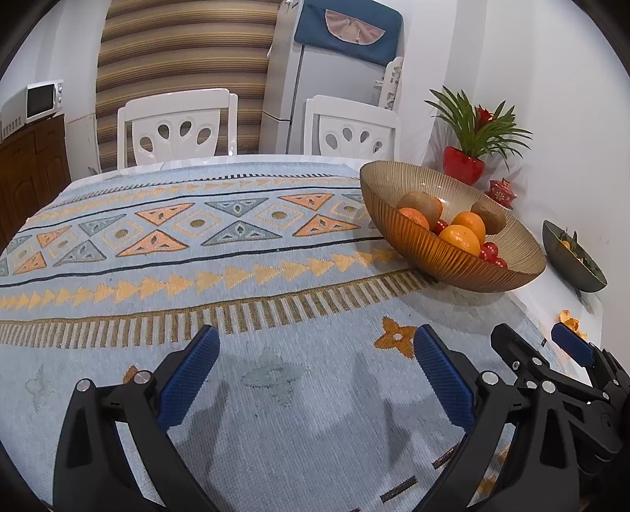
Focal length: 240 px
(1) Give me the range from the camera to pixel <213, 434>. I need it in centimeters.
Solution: Approx. 10.2 cm
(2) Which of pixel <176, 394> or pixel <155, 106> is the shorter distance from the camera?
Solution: Pixel <176, 394>
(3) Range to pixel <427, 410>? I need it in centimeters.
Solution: Approx. 13.1 cm
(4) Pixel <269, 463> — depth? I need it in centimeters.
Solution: Approx. 9.6 cm
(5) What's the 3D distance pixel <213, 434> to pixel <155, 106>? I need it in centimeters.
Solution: Approx. 74.1 cm
